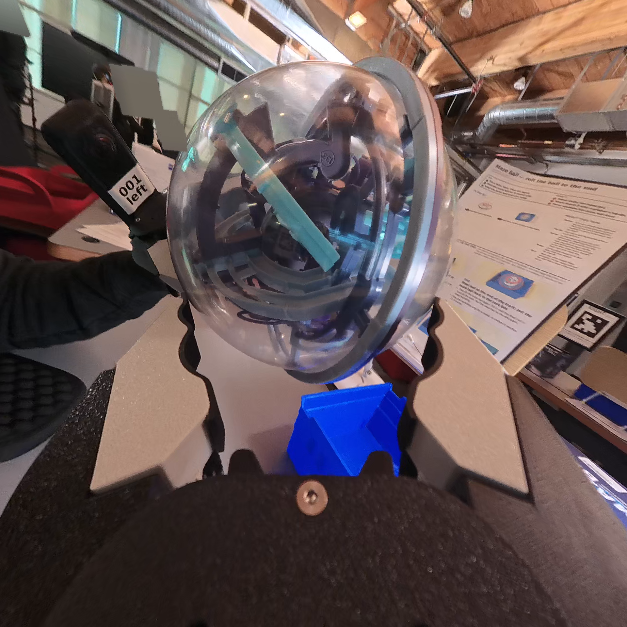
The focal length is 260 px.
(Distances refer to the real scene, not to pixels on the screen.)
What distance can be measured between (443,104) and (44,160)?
5.548 m

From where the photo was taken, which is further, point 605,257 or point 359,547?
point 605,257

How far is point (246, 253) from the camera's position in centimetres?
10.7

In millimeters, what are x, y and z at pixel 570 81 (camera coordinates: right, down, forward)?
(3121, -2820, 3193)

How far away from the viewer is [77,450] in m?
0.061

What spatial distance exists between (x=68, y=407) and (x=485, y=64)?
14.858 ft

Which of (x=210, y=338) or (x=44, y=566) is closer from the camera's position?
(x=44, y=566)

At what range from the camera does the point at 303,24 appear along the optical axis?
9.176ft

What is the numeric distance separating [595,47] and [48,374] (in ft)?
13.345

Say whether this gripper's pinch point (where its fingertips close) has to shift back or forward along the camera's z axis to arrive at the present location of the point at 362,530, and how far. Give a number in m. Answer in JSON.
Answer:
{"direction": "back", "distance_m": 0.107}

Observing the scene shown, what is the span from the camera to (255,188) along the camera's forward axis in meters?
0.102

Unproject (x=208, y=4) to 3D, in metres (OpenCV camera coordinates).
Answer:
(-1.571, -4.620, 3.936)

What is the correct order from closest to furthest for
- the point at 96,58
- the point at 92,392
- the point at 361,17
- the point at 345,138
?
the point at 92,392
the point at 345,138
the point at 361,17
the point at 96,58

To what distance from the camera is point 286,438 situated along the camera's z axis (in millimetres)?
419

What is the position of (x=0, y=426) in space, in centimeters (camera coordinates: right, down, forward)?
(-31.9, 11.5, 26.8)

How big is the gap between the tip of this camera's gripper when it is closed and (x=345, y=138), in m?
0.076

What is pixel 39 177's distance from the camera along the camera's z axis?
102.3 centimetres

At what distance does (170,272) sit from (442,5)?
15.143ft

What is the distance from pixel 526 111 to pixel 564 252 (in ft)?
11.860

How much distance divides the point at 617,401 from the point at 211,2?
21.113ft

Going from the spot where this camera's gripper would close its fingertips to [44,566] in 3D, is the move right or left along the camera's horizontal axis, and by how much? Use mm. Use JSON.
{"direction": "left", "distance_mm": 45}

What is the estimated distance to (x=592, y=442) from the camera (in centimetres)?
112.0

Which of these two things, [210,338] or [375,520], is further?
[210,338]

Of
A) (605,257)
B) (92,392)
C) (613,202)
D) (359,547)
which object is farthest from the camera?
(613,202)

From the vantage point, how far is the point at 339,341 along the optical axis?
4.16 inches

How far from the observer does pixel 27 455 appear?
27.3 centimetres

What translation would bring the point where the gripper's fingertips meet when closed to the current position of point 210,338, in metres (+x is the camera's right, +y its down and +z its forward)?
(-0.221, 0.067, 0.411)
